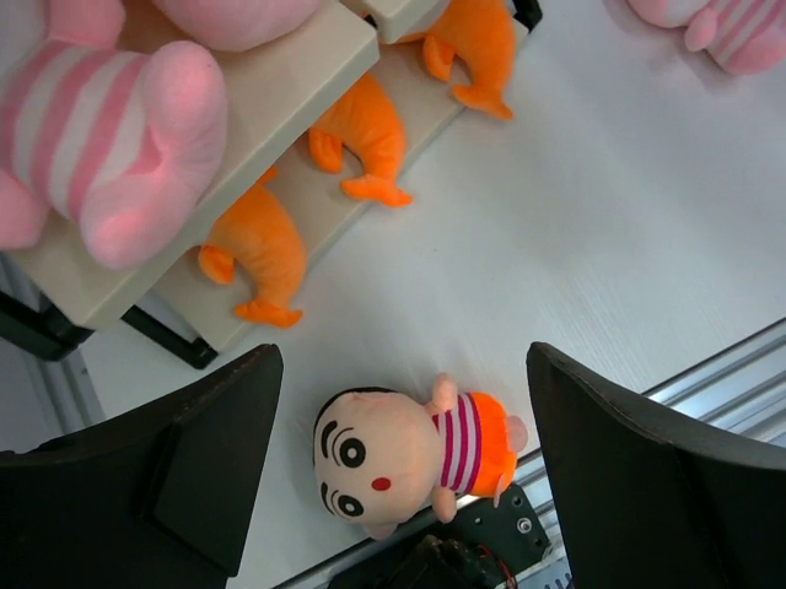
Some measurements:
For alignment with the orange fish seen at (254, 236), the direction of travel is left.
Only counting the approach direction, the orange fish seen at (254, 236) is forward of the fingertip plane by 8.3 inches.
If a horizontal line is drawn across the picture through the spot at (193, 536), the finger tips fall above it.
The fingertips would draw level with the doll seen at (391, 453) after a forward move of 2.4 inches.
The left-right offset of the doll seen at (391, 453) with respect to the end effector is 0.3 inches left.
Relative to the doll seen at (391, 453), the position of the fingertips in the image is higher.
